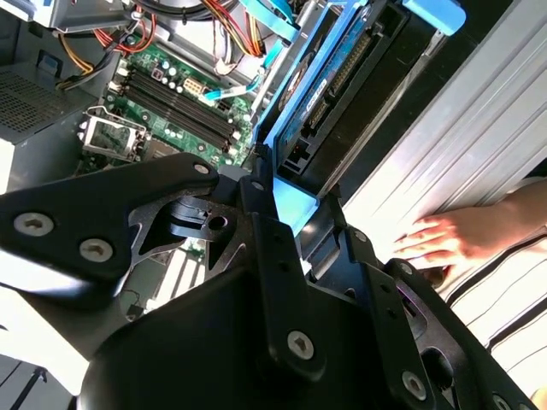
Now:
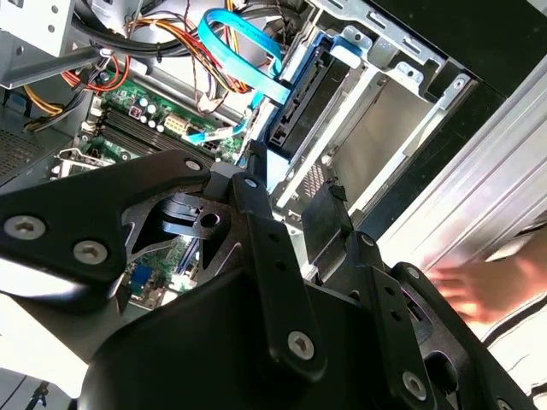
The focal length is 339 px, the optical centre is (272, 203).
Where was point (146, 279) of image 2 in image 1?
hidden
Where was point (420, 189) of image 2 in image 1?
[407, 125]
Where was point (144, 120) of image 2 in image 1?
[165, 82]
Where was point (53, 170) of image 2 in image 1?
[81, 125]
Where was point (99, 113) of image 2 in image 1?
[125, 73]
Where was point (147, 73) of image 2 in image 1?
[169, 40]
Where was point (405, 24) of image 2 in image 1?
out of view
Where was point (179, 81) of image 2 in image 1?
[198, 48]
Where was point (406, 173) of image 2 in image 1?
[396, 111]
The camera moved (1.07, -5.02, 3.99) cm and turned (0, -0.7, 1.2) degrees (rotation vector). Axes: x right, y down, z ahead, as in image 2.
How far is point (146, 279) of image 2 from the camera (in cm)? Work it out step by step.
Match in image 1: hidden, so can't triangulate
Estimated depth: about 45.0 cm
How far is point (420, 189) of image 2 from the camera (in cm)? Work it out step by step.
Match in image 1: (407, 125)
Lens distortion: small
Corrected for the turn = (407, 125) rotated by (0, 0.7, -1.2) degrees = (410, 122)
Shift in y = 122 - 189 = -67 px
Pixels from centre = 122 - 203 = -81 px
Depth = (focal length * move down - pixels from centre * move ahead) / shift = (339 * (-5.02) - (-81) * 3.99) / (-67) = (-1701.78 - (-323.19)) / (-67) = -1378.59 / (-67) = 20.6 cm
